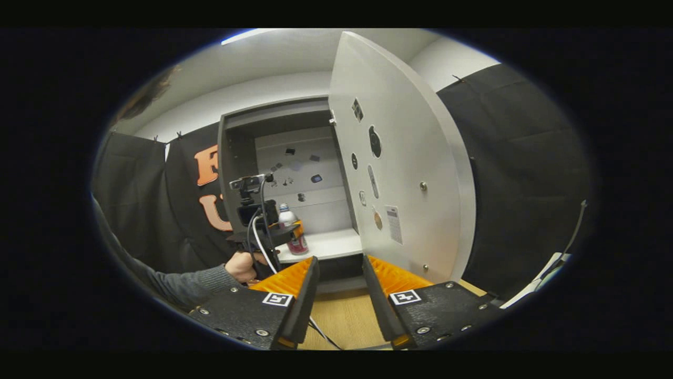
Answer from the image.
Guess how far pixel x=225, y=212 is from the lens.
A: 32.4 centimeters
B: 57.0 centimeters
B
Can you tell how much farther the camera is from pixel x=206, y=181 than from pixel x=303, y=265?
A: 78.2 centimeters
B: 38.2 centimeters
B
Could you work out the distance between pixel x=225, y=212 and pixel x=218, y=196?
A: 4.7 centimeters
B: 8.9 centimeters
B
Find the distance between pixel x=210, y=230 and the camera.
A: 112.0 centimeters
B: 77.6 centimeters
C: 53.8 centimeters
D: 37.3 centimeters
C
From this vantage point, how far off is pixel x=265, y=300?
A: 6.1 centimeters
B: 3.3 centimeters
A
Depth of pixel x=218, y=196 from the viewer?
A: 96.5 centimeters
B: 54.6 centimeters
B
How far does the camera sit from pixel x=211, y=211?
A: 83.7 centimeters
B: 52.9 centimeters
B
